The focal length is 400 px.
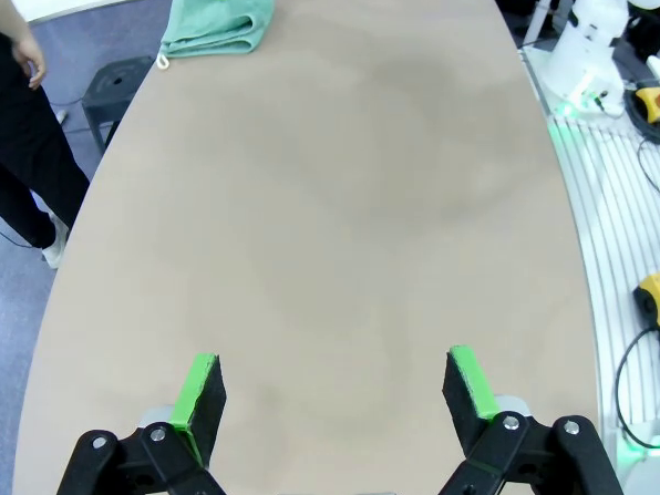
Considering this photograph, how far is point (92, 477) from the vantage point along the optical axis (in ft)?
0.23

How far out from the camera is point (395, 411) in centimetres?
33.0

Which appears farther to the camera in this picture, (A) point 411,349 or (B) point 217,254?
(B) point 217,254

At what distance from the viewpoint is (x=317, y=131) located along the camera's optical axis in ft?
1.57

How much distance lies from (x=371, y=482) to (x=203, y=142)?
1.375ft

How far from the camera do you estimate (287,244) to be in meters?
0.41

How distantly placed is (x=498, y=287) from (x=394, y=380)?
0.14 m

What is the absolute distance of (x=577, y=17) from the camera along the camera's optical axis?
57.4 cm

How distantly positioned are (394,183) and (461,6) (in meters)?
0.47

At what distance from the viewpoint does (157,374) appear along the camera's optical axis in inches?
13.48

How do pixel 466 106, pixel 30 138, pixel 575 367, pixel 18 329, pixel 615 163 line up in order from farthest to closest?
pixel 18 329 → pixel 30 138 → pixel 615 163 → pixel 466 106 → pixel 575 367

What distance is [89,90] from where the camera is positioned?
1.24 metres

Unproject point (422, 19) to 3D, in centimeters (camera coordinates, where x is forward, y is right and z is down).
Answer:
(61.0, 16.0, -39.7)

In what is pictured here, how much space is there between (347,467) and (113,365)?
0.24m

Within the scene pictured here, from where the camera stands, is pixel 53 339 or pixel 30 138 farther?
pixel 30 138

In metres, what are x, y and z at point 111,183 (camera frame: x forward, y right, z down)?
(0.448, -0.273, -0.080)

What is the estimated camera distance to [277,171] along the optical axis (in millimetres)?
449
